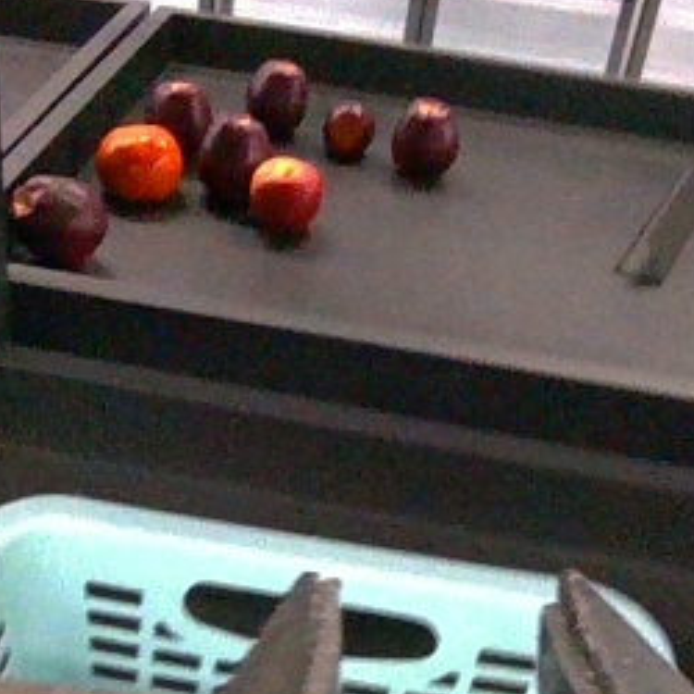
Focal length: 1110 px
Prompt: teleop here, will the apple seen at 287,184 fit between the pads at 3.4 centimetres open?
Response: No.

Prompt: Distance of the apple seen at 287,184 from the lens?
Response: 109.0 centimetres.

